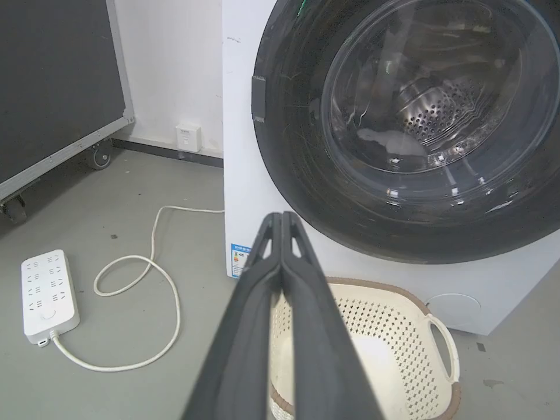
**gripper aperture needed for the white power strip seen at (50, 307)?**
10.2 centimetres.

